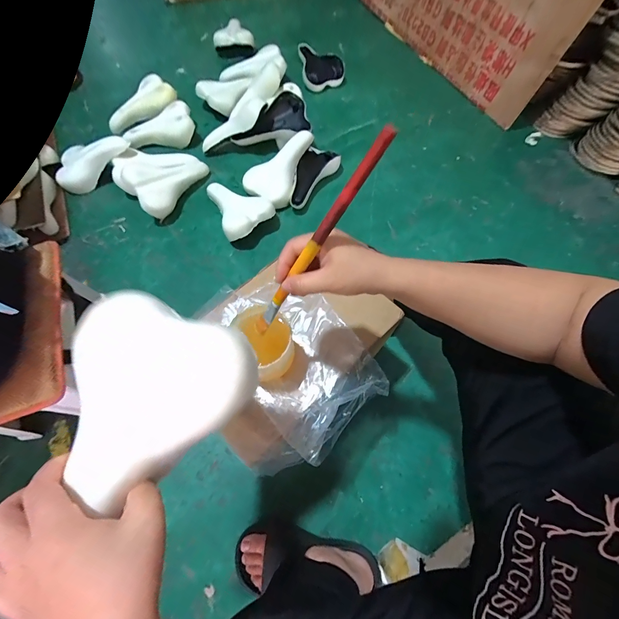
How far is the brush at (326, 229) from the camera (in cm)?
32.8
